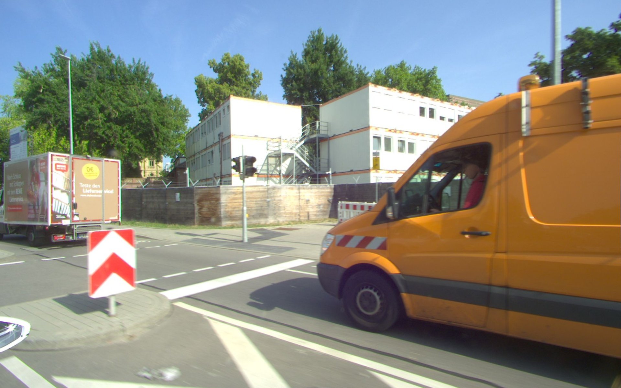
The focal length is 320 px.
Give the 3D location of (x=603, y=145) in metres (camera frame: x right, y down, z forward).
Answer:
(2.42, -0.43, 2.63)

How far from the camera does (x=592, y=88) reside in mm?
2752

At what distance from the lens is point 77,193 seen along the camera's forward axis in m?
10.4

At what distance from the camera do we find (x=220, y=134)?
25.8m

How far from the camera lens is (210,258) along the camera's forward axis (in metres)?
8.59

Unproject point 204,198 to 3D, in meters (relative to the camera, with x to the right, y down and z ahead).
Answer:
(-5.61, -0.08, 16.70)

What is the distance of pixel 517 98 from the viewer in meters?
3.08

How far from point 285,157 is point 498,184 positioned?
23436mm

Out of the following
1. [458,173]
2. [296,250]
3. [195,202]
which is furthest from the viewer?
[195,202]

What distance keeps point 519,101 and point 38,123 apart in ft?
122

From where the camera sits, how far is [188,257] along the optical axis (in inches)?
348

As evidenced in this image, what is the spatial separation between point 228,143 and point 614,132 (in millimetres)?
24062

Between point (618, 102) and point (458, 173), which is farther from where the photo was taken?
point (458, 173)

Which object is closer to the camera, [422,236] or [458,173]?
[422,236]

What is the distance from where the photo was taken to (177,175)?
59.6 metres

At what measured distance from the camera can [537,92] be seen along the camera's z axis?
299 centimetres

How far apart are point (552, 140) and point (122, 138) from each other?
34.5m

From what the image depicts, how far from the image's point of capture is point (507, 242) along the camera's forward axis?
2943 millimetres

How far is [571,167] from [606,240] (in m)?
0.63

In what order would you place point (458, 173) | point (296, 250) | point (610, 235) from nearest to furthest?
point (610, 235) → point (458, 173) → point (296, 250)

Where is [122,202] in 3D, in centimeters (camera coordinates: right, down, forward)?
(-691, 9, 1164)

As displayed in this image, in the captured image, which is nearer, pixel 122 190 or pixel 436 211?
pixel 436 211

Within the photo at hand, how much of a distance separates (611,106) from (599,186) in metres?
0.63
